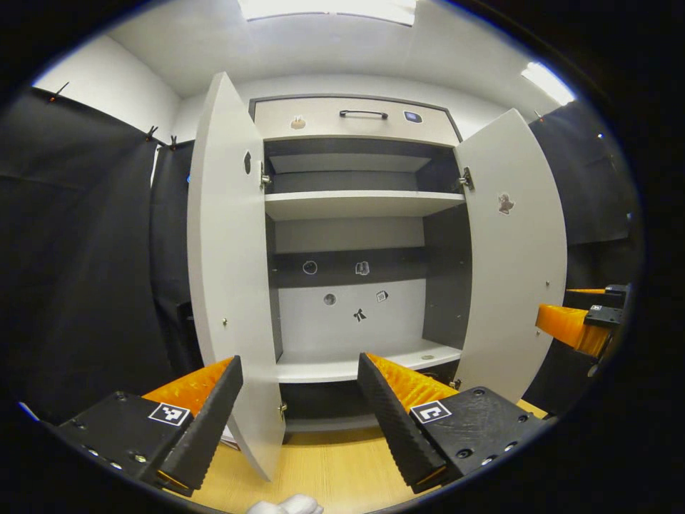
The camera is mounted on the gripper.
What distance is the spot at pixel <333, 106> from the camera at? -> 0.426 m
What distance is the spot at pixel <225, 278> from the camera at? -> 0.210 m
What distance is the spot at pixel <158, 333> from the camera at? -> 0.643 m
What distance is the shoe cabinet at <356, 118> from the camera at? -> 0.432 m
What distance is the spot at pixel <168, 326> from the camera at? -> 0.704 m
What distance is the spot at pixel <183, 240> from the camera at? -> 0.766 m
